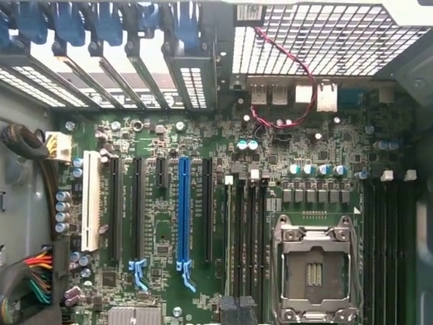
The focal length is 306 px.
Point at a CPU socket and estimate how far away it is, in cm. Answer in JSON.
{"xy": [314, 272], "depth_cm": 27.0}
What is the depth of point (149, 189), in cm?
27.6
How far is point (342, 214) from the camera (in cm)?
27.4
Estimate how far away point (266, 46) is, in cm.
19.6
